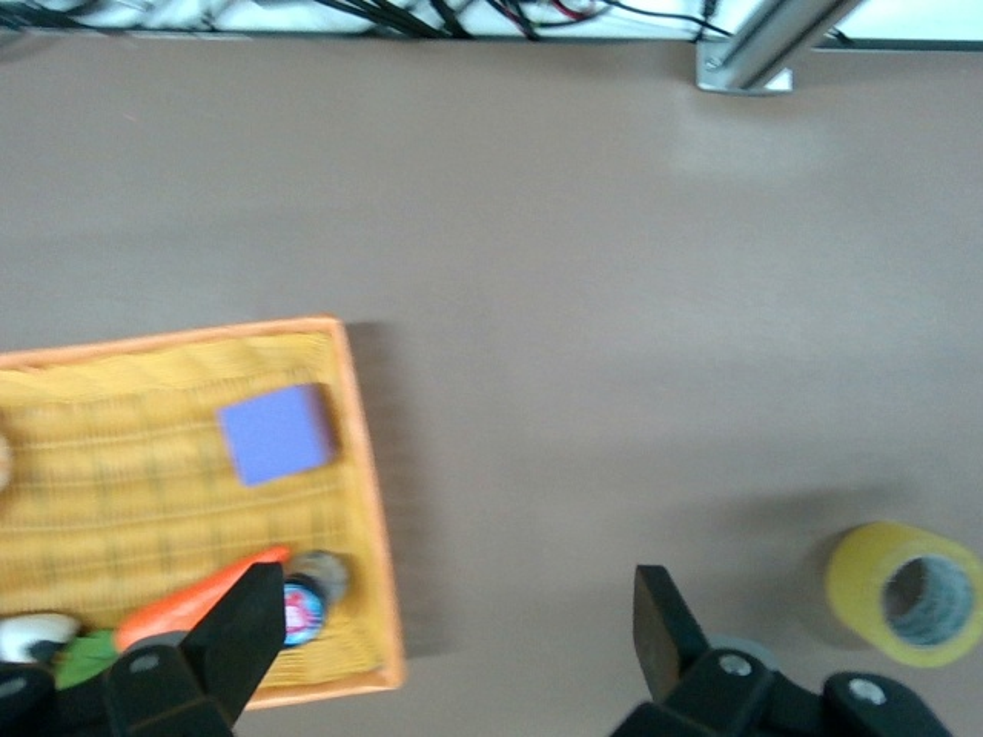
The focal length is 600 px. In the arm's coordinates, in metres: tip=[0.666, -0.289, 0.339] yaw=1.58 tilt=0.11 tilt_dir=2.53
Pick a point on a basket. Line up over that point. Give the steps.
Basket: at (125, 502)
Spot straight below the gripper: (458, 450)
Gap right in the image ≈ -0.275 m
Gap up in the image ≈ -0.034 m
Image right, in the arm's axes = (cos(yaw), sin(yaw)) = (cos(1.58), sin(1.58)) = (-0.009, 1.000)
Image up, in the arm's axes = (-sin(yaw), cos(yaw)) = (-1.000, -0.009)
Move = gap right * image right + gap up * image up = -0.275 * (-0.009, 1.000) + (-0.034) * (-1.000, -0.009) = (0.036, -0.275) m
Goal = tip + move = (0.666, -0.289) + (0.036, -0.275) = (0.702, -0.564) m
Distance to move = sqrt(0.036^2 + (-0.275)^2) = 0.277 m
Lined up before moving (within 0.02 m)? 0.277 >= 0.02, so no
